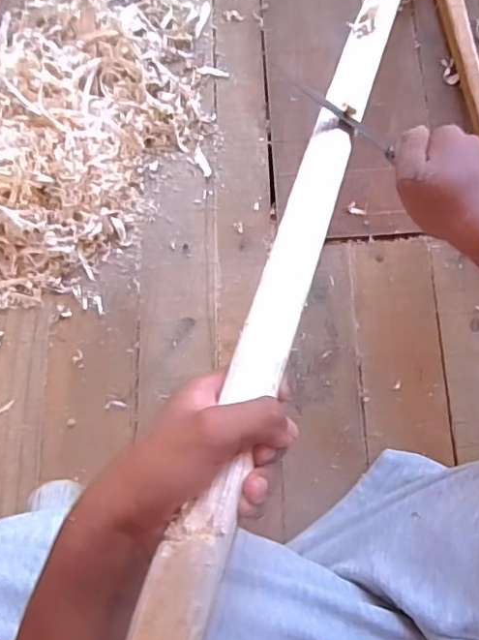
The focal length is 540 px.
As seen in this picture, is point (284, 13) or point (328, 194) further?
point (284, 13)

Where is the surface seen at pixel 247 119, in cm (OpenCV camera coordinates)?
(1.3, -24.2, 65.9)

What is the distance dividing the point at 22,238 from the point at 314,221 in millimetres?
377

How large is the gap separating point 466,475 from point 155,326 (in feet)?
1.137

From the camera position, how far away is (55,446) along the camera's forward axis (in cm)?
56.7

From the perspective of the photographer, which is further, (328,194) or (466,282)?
(466,282)

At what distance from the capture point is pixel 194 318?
23.32 inches

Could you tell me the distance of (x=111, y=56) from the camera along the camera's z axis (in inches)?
25.95

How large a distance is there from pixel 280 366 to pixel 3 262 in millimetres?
419

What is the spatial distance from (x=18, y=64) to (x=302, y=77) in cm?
31.7

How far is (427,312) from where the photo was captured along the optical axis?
57.0 centimetres

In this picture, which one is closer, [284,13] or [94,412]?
[94,412]

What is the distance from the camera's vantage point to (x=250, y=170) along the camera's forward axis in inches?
25.17

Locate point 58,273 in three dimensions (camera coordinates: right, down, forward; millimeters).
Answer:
(-193, -51, 615)

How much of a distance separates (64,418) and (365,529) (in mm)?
319

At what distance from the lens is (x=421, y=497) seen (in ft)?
1.404

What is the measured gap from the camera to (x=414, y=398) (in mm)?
548

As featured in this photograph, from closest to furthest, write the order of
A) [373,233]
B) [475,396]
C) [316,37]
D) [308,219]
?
[308,219] → [475,396] → [373,233] → [316,37]

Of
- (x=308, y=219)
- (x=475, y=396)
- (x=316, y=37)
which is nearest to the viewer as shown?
(x=308, y=219)

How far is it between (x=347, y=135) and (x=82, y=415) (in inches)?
14.94

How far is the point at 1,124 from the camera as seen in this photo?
1.951 feet

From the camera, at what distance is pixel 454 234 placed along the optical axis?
0.379 metres

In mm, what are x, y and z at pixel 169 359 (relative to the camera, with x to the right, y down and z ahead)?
(-71, 42, 589)
